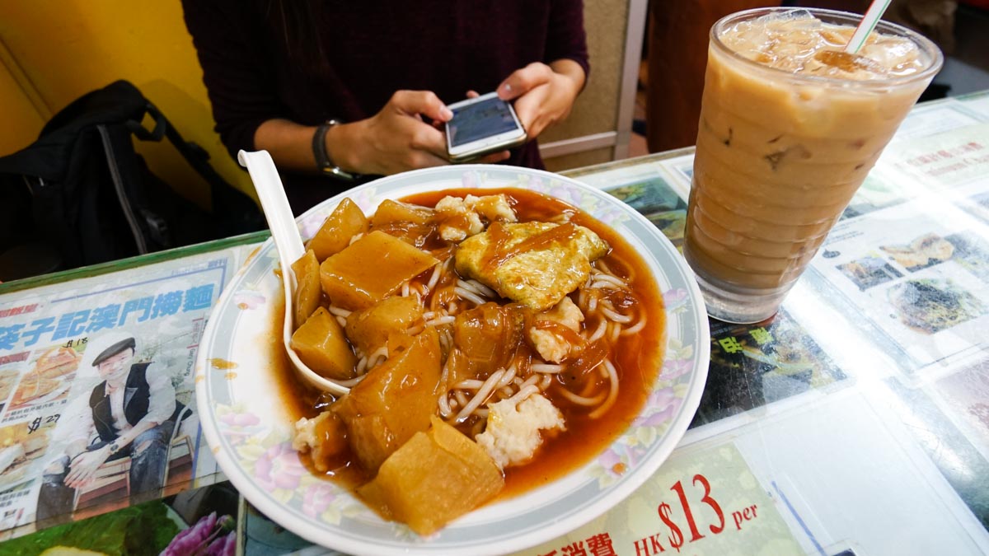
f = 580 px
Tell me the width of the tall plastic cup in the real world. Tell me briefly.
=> Something like 3.1 inches.
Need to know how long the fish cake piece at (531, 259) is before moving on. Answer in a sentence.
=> It comes to about 3.1 inches.
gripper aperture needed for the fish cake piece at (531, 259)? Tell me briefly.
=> Something like 1.8 inches.
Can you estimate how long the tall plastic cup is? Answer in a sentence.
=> It comes to about 5.9 inches.
